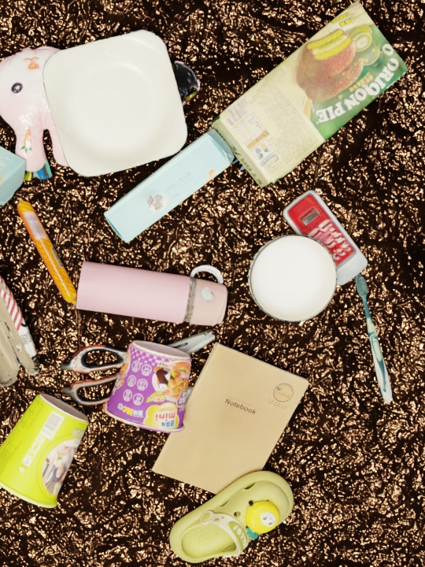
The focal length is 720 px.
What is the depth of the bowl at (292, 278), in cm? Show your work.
Opposite edges: (248, 276), (336, 276)
Real size across the view ~ 12.0 cm
Size in pixels = 336 - 248 = 88 px
Distance = focal length * real size / size in pixels = 720 * 12.0 / 88 = 98.2 cm
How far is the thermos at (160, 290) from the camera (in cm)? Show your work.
Opposite edges: (78, 284), (226, 306)
Real size across the view ~ 20.3 cm
Size in pixels = sqrt((226 - 78)**2 + (306 - 284)**2) = 150 px
Distance = focal length * real size / size in pixels = 720 * 20.3 / 150 = 97.4 cm
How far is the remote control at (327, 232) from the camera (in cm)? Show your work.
Opposite edges: (295, 198), (354, 277)
Real size across the view ~ 13.6 cm
Size in pixels = sqrt((354 - 295)**2 + (277 - 198)**2) = 99 px
Distance = focal length * real size / size in pixels = 720 * 13.6 / 99 = 98.9 cm
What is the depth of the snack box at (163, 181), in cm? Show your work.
Opposite edges: (113, 230), (226, 142)
Real size across the view ~ 18.5 cm
Size in pixels = sqrt((226 - 113)**2 + (230 - 142)**2) = 143 px
Distance = focal length * real size / size in pixels = 720 * 18.5 / 143 = 93.1 cm
